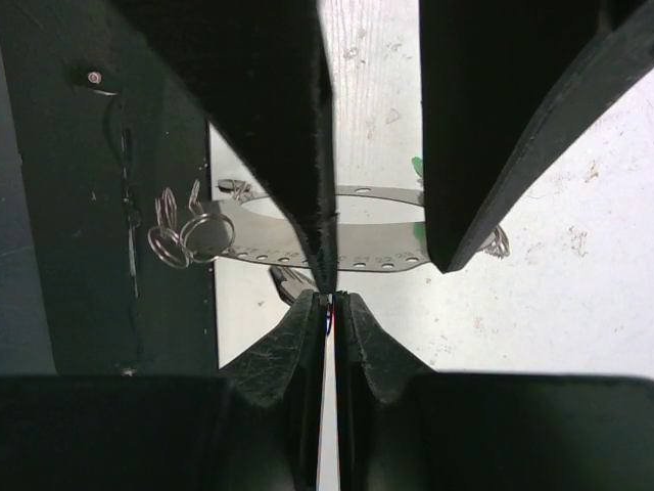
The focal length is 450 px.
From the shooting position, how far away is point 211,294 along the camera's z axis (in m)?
0.382

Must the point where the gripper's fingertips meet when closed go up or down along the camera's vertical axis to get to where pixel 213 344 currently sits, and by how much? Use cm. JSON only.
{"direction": "down", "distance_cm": 7.0}

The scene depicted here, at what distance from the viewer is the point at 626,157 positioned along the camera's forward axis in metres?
0.415

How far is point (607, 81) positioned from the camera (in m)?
0.068

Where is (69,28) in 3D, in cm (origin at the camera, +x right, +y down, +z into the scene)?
(-17.5, -14.8, 30.4)

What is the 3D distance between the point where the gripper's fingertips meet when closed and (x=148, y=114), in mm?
251

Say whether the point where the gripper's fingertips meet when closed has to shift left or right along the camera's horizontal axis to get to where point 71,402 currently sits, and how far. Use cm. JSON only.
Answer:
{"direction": "left", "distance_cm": 2.0}

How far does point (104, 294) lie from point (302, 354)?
32.4cm

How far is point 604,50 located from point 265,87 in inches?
1.85

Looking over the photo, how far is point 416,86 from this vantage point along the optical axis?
1.180 ft

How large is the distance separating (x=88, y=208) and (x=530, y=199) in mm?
381

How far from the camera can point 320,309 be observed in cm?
12.6

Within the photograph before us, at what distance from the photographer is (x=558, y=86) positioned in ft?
0.219

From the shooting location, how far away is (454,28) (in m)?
0.090

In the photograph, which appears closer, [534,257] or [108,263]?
[108,263]

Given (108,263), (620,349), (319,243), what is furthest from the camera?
(620,349)

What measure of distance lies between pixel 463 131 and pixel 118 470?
0.292ft

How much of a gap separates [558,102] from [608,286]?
1.556 ft

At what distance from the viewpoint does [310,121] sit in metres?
0.061

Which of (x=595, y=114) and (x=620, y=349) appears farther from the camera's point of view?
(x=620, y=349)

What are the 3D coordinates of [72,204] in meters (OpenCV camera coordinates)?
(-0.193, -0.031, 0.339)

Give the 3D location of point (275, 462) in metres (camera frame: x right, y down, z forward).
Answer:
(-0.007, 0.029, 0.060)

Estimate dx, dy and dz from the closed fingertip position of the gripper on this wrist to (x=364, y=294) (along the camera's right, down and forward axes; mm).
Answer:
(34, 27, 260)

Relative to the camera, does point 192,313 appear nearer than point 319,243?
No

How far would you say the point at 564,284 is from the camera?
448 millimetres

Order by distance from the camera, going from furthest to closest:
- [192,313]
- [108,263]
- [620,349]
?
[620,349] → [192,313] → [108,263]

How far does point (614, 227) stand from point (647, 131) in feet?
0.314
